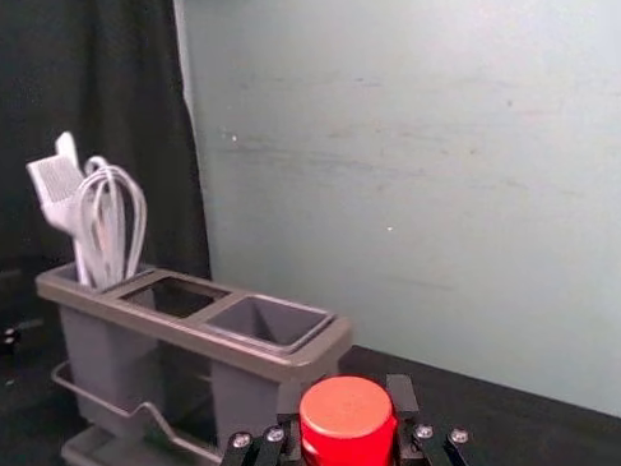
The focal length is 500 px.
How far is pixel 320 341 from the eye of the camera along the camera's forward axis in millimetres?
270

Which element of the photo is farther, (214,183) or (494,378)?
(214,183)

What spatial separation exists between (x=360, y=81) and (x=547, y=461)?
0.588 meters

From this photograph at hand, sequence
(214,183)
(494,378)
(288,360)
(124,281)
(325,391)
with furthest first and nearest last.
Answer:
1. (214,183)
2. (494,378)
3. (124,281)
4. (288,360)
5. (325,391)

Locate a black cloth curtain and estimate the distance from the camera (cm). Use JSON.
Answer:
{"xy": [32, 45], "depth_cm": 79.9}

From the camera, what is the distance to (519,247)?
74.5cm

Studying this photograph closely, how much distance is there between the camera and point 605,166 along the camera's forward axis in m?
0.654

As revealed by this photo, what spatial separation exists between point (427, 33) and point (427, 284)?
39.6cm

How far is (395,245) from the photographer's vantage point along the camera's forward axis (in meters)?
0.851

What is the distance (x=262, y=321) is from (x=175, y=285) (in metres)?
0.077

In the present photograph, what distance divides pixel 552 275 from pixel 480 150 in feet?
0.691

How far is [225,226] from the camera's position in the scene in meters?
1.042

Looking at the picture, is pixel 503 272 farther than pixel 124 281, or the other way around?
pixel 503 272

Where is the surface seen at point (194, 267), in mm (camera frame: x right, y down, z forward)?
(-239, 70, 1040)

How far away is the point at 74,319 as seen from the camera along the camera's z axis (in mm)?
364

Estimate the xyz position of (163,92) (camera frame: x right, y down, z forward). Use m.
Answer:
(-0.277, -0.266, 0.938)

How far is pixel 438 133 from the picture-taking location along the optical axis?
0.755 meters

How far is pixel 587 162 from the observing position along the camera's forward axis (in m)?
0.663
